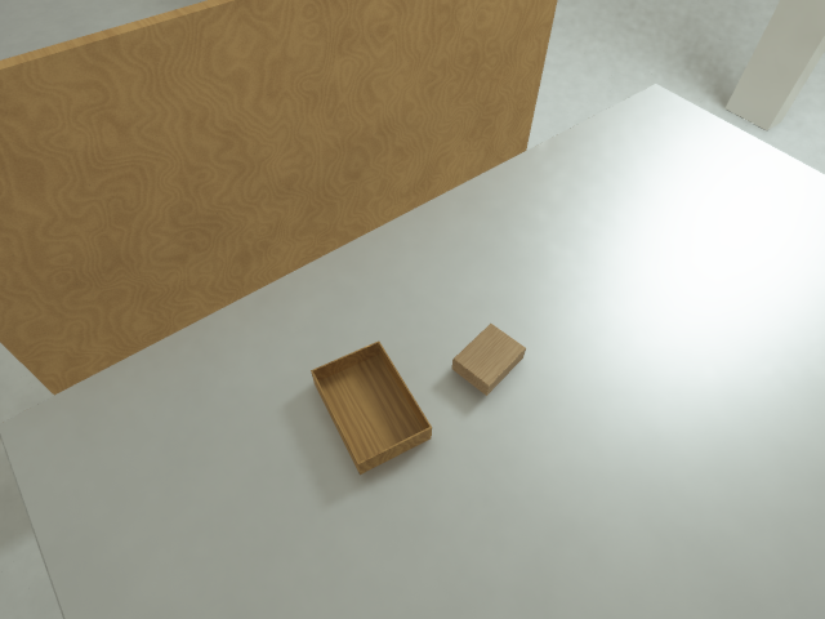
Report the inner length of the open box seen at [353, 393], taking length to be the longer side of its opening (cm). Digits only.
11
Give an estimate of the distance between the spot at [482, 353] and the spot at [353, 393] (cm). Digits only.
15
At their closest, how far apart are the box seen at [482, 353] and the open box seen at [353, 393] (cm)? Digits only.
6
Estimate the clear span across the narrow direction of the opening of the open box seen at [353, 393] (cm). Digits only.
8
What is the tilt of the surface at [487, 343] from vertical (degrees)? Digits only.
90
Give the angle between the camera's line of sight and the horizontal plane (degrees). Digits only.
53
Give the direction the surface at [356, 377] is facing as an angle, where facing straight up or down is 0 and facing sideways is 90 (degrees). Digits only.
0
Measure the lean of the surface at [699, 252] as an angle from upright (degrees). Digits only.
90
